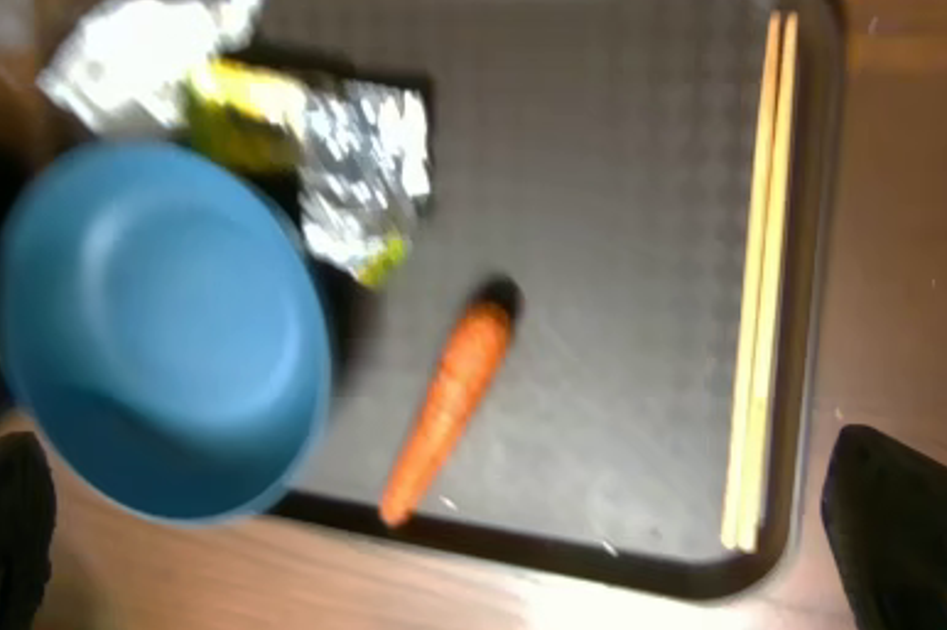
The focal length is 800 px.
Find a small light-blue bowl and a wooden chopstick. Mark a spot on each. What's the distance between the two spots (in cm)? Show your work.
Small light-blue bowl: pixel (163, 324), depth ≈ 46.3 cm
Wooden chopstick: pixel (774, 30), depth ≈ 33.4 cm
Gap in the image plane ≈ 33.1 cm
Depth gap = 46.3 − 33.4 = 12.9 cm
Total distance = √(gap in the image plane² + depth gap²) = √(33.1² + 12.9²) = 35.5 cm
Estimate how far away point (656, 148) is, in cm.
36.0
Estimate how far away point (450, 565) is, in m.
0.431
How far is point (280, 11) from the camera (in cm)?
41.0
